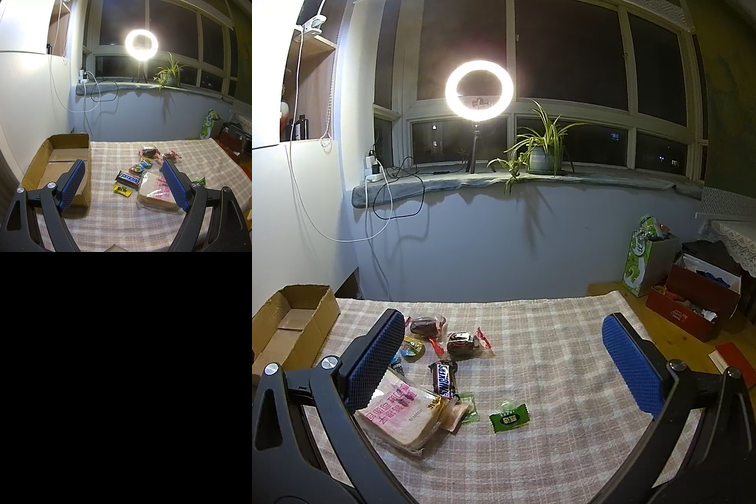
How far is the sandwich located at (407, 411) from the green candy located at (508, 418) (centimeters)?

11.8 cm

How far is the potted plant located at (541, 151) from the spot at pixel (682, 162) (centimeters)?

165.4 cm

How far is the spot at pixel (478, 448) from the checked tabletop located at (559, 446) (centimeters)?

9.1 cm

